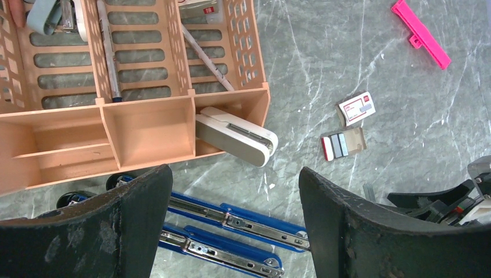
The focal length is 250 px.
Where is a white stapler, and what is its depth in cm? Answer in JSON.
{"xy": [239, 137], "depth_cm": 27.7}
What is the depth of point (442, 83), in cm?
50.4
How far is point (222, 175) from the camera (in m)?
0.34
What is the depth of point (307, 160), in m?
0.39
